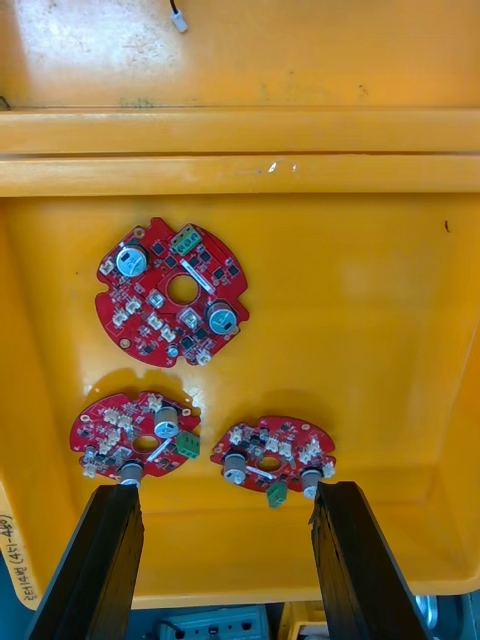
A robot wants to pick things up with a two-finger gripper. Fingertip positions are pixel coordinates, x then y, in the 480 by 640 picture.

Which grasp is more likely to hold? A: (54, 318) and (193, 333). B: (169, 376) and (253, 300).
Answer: B

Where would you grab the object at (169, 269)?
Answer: [[80, 290], [206, 219]]

